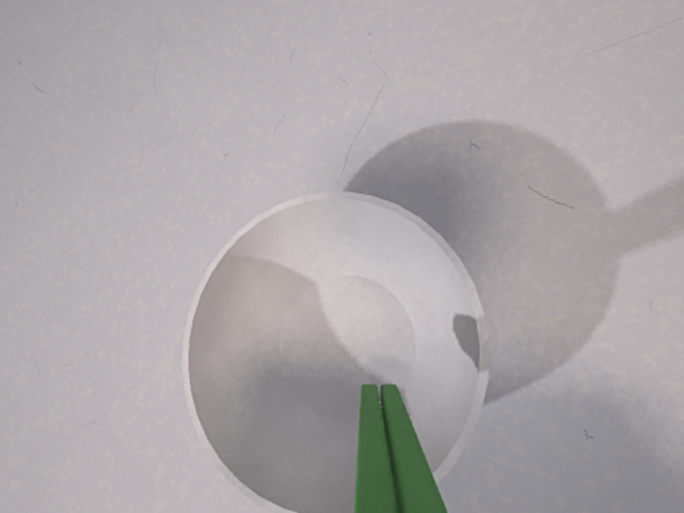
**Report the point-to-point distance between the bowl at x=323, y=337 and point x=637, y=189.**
14.8 cm

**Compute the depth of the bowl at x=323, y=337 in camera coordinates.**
18.7 cm

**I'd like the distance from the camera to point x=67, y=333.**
24.2 cm

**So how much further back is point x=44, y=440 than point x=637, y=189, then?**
6.5 cm

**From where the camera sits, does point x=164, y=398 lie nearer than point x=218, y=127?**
yes

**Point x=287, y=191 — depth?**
21.7 cm

